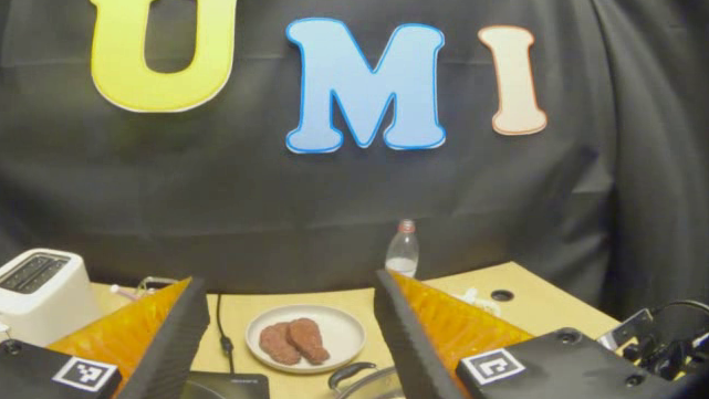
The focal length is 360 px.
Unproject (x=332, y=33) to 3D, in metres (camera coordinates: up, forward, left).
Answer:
(0.346, 0.588, 0.031)

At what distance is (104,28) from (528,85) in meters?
0.939

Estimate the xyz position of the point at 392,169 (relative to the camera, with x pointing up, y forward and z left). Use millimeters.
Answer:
(66, 713, -77)

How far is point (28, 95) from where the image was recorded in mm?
446

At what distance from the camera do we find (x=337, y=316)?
63.8cm

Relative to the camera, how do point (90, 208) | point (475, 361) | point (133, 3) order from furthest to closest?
point (90, 208) → point (133, 3) → point (475, 361)

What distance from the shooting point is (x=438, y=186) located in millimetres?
753

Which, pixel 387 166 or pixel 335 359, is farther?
pixel 387 166

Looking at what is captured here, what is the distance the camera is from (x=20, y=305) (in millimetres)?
286

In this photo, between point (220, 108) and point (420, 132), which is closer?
point (220, 108)

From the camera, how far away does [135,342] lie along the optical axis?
88 mm

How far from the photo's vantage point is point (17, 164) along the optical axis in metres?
0.482

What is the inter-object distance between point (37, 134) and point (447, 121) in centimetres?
85.6

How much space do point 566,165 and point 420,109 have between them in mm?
487

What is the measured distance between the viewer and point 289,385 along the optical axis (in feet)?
1.544

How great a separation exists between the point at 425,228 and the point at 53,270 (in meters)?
0.720

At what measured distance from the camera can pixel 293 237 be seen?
0.713m

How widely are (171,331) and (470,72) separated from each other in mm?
755

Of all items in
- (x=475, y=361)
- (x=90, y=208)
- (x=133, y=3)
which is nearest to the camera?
(x=475, y=361)

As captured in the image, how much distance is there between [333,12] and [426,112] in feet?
0.961

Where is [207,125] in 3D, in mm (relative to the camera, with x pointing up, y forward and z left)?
(147, 583, 264)

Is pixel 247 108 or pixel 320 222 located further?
pixel 320 222

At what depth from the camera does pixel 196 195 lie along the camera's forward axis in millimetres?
626
